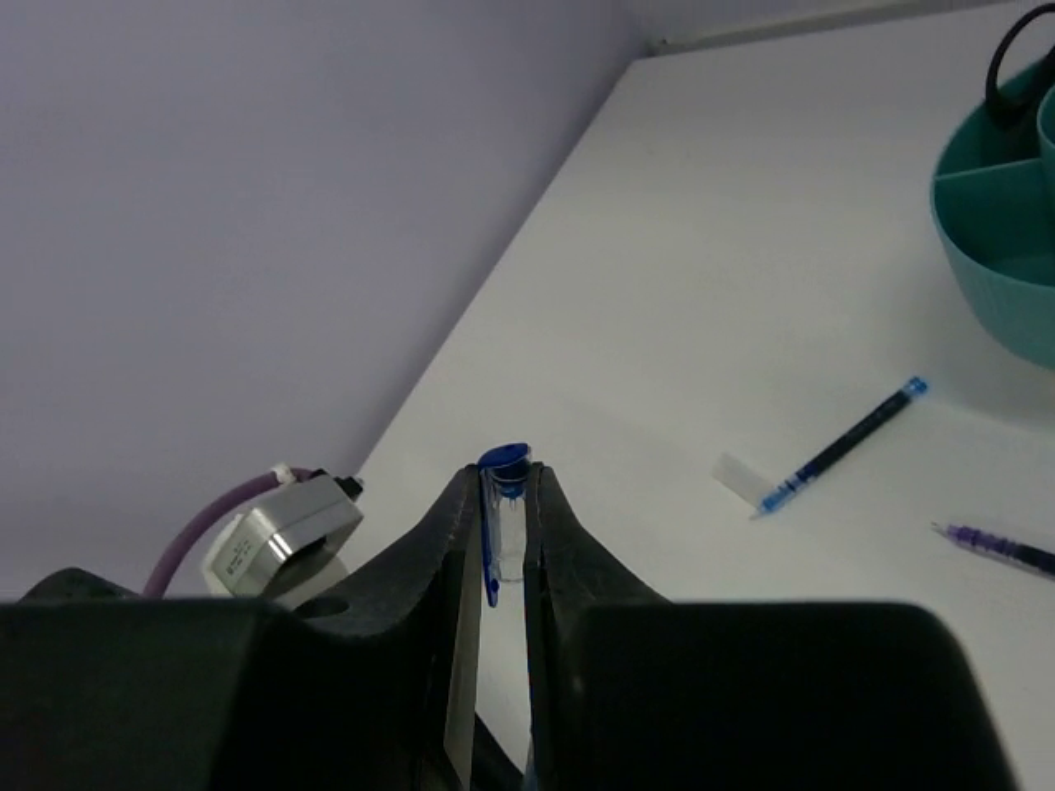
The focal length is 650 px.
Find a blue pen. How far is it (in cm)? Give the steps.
Pixel: (887, 411)
Edges: (755, 516), (923, 381)
Span in the image = √((923 − 755)² + (516 − 381)²) = 216 px
True span ≈ 11.9 cm
Distance = focal length × true span ÷ span in the image = 650 × 11.9 ÷ 216 = 35.8 cm
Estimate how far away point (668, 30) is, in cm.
71.3
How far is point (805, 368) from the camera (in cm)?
41.3
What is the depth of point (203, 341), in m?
0.60
